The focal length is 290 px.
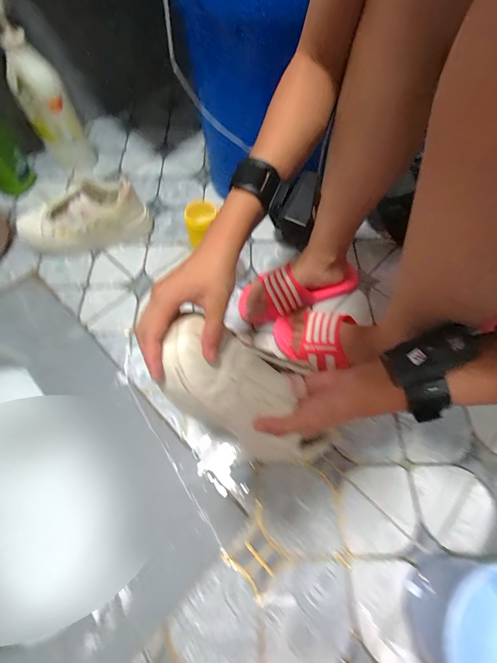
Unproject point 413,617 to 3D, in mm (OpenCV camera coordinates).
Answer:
(191, 331, 340)

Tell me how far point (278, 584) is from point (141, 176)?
2.655ft

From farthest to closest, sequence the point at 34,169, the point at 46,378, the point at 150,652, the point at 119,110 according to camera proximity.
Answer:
the point at 119,110, the point at 34,169, the point at 46,378, the point at 150,652

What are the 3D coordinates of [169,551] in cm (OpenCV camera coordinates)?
(-10.2, 28.4, 38.0)

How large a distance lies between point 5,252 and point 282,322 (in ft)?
1.907

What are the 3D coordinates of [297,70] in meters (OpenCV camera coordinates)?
(0.048, -0.257, 0.290)

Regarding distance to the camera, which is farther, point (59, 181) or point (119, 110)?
point (119, 110)

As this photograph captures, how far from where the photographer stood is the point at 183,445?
1.430 ft

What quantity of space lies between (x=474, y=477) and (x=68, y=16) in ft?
3.845

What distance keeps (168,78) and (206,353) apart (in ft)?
3.102

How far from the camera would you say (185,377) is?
0.888 ft

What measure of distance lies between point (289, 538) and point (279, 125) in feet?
1.569

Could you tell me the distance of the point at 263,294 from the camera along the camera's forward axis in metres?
0.517

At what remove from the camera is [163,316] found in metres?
0.259

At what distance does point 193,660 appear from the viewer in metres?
0.326

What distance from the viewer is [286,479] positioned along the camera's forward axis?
40.0 cm

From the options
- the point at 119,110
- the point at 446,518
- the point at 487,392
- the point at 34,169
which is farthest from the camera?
the point at 119,110

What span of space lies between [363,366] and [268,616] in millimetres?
313

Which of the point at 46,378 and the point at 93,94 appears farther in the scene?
the point at 93,94

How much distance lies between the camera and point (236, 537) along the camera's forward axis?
1.254ft

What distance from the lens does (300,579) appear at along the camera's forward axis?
1.174 ft

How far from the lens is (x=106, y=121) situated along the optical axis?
2.506 feet

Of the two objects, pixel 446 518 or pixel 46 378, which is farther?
pixel 46 378
